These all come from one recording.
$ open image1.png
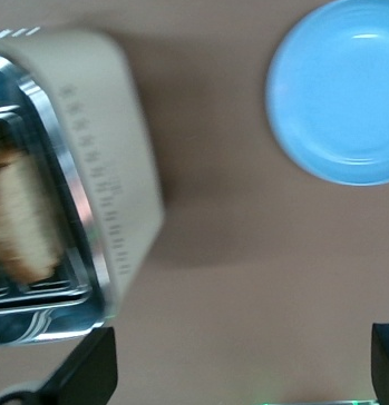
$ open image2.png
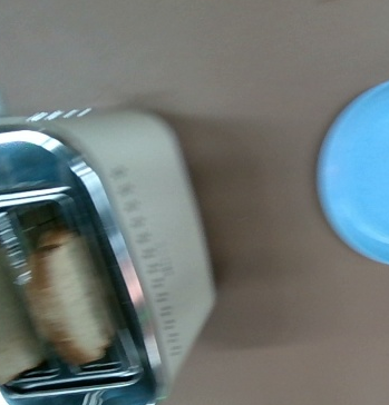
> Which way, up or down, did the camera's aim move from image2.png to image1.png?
down
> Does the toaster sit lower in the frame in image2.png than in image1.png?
yes
